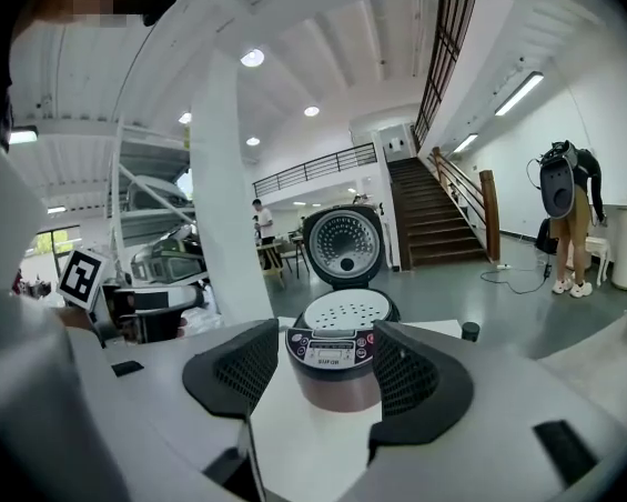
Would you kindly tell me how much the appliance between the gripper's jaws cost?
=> I'm sorry, but I can't tell its price from the photo.
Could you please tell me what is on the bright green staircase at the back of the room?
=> The staircase is actually brown rather than bright green, and nothing is plainly visible on it.
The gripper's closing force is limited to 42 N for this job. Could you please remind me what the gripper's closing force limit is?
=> The gripper's closing force limit is 42 N.
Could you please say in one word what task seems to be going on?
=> Cooking
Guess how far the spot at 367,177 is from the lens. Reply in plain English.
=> As far as I can tell, the spot at 367,177 is 5.36 meters from the camera.
